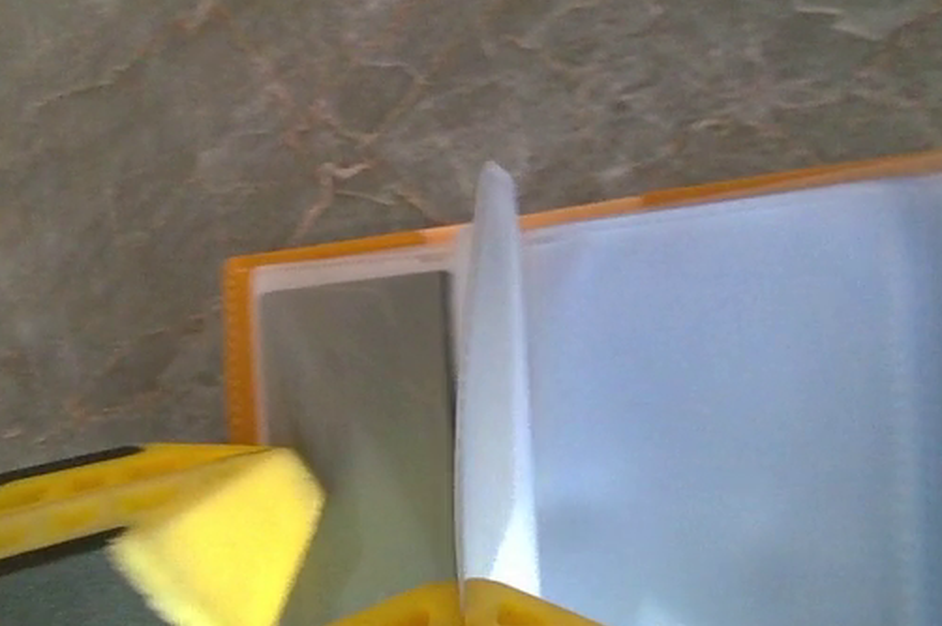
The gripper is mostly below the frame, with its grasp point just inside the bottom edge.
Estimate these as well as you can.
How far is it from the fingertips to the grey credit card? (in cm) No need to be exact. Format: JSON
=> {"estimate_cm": 6}
